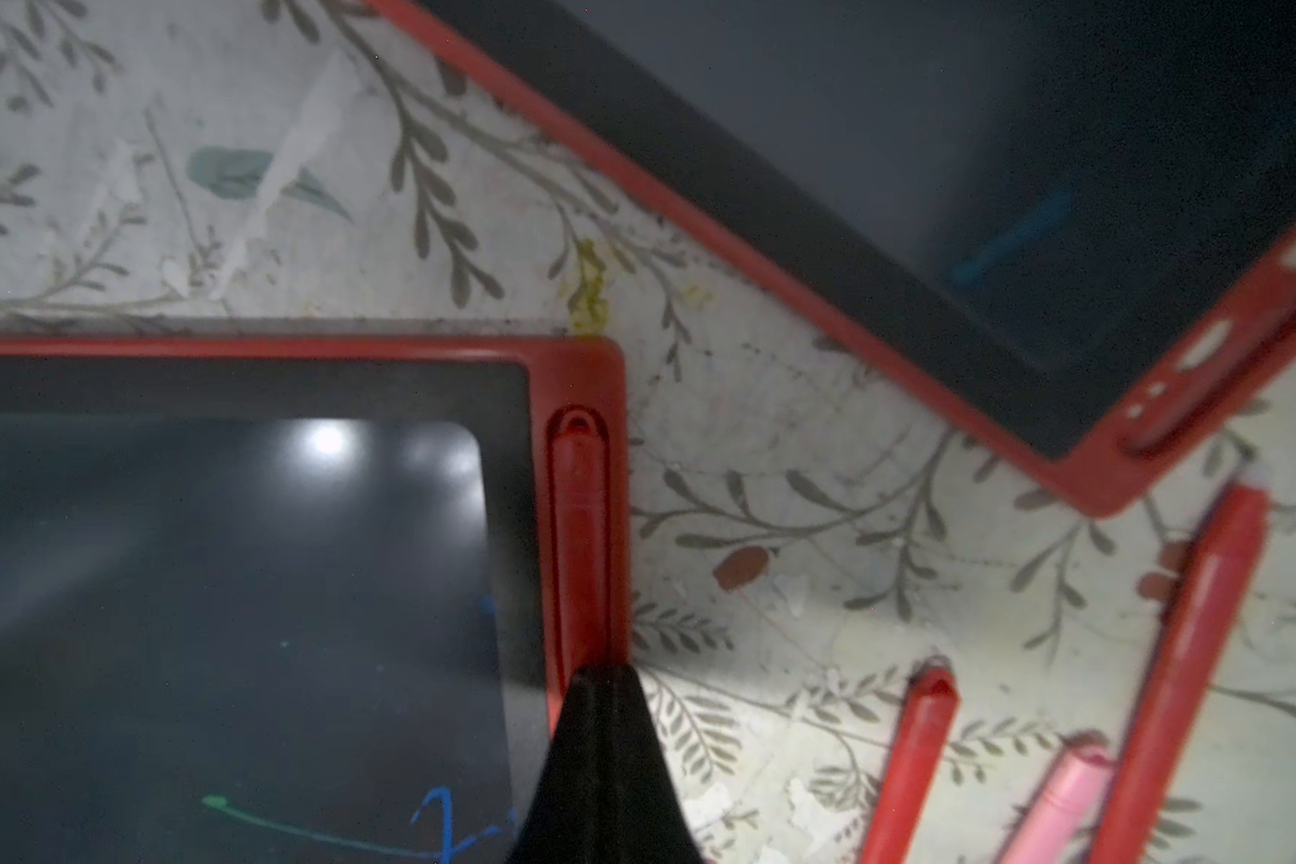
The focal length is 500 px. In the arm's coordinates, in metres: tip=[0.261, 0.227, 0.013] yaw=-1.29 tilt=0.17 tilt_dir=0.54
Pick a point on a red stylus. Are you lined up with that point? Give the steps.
Red stylus: pixel (578, 546)
Where the gripper would land: (615, 686)
Gap right in the picture ~ -0.007 m
Gap up in the picture ~ 0.031 m
Picture right, in the arm's axes = (cos(yaw), sin(yaw)) = (cos(-1.29), sin(-1.29)) = (0.277, -0.961)
Picture up, in the arm's axes = (-sin(yaw), cos(yaw)) = (0.961, 0.277)
Move = gap right * picture right + gap up * picture up = -0.007 * (0.277, -0.961) + 0.031 * (0.961, 0.277) = (0.028, 0.015) m
Goal = tip + move = (0.261, 0.227) + (0.028, 0.015) = (0.289, 0.242) m
Distance to move = sqrt(0.028**2 + 0.015**2) = 0.032 m
Lined up (within 0.02 m)? 0.032 >= 0.02, so no
